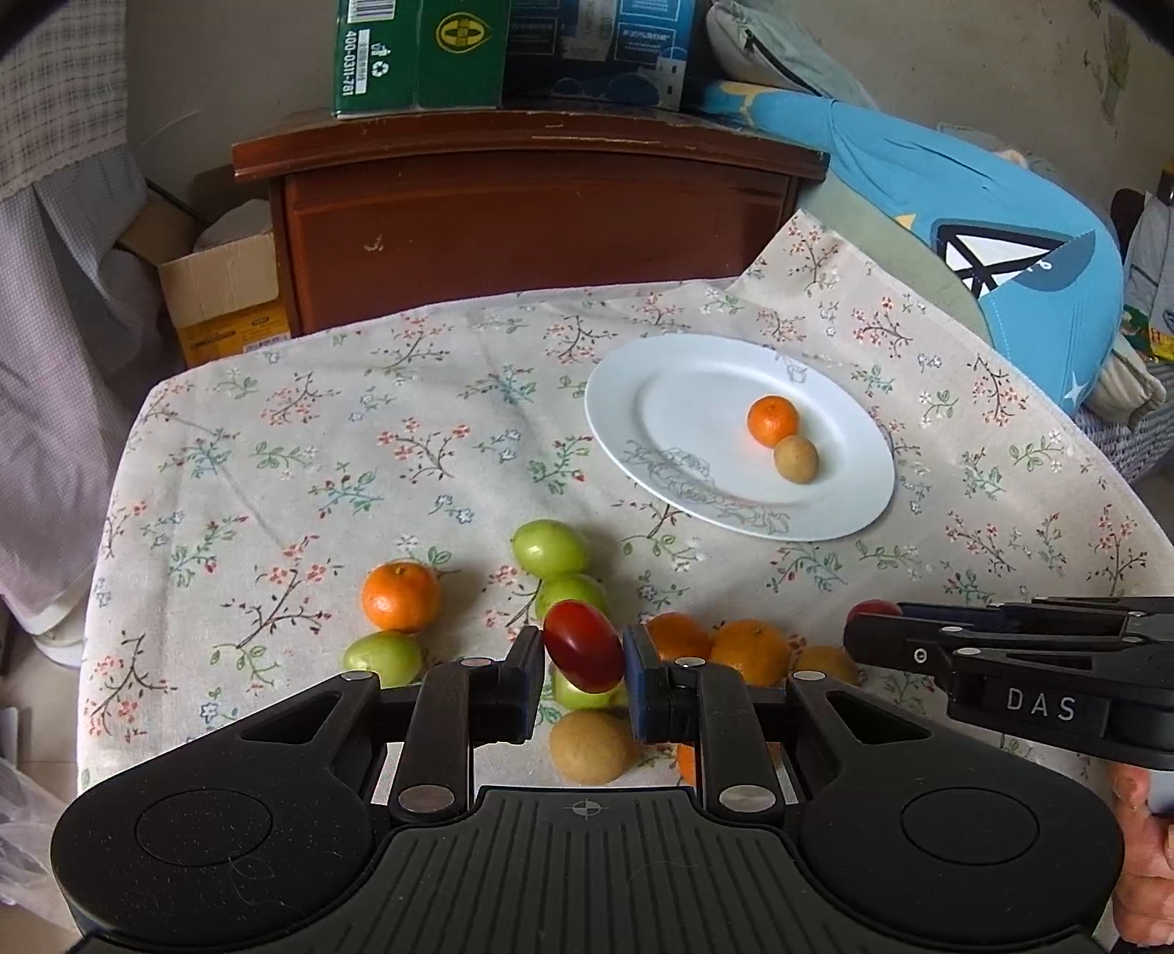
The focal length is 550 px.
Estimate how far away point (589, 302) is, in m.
0.44
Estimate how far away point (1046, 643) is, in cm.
11.1
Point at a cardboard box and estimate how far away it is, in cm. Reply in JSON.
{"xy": [219, 293], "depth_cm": 40.8}
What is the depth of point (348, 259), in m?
0.35
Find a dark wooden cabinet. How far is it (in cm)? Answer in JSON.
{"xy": [529, 213], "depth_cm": 37.7}
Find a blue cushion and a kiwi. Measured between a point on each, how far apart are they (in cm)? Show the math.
Blue cushion: pixel (1012, 235), depth ≈ 27.0 cm
Kiwi: pixel (795, 459), depth ≈ 29.8 cm
Difference in the image plane ≈ 25.2 cm
Depth difference = 29.8 − 27.0 = 2.8 cm
Total distance = √(difference in the image plane² + depth difference²) = √(25.2² + 2.8²) = 25.4 cm
